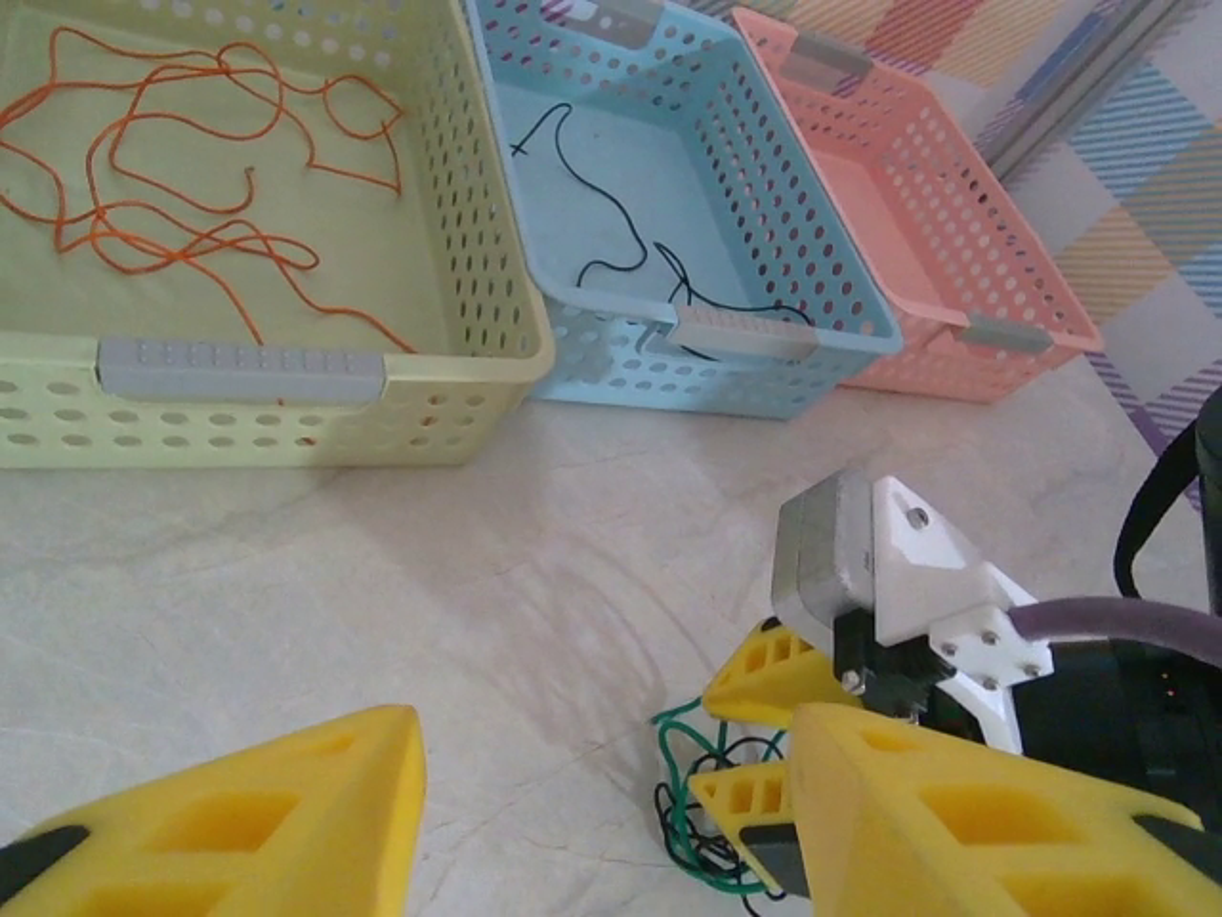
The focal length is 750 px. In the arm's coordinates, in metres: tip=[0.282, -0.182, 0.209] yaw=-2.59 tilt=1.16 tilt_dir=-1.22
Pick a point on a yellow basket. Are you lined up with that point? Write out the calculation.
Yellow basket: pixel (125, 371)
Going straight down, the gripper lands: below the picture
Error right in the picture ≈ -0.098 m
Error up in the picture ≈ 0.120 m
Picture right, in the arm's axes = (cos(yaw), sin(yaw)) = (cos(-2.59), sin(-2.59)) = (-0.852, -0.524)
Picture up, in the arm's axes = (-sin(yaw), cos(yaw)) = (0.524, -0.852)
Move = error right × picture right + error up × picture up = -0.098 × (-0.852, -0.524) + 0.120 × (0.524, -0.852) = (0.146, -0.051) m
New position = tip + move = (0.282, -0.182) + (0.146, -0.051) = (0.428, -0.233) m
Distance to move = √(0.146² + (-0.051)²) = 0.155 m
Lined up (within 0.02 m)? 0.155 ≥ 0.02, so no
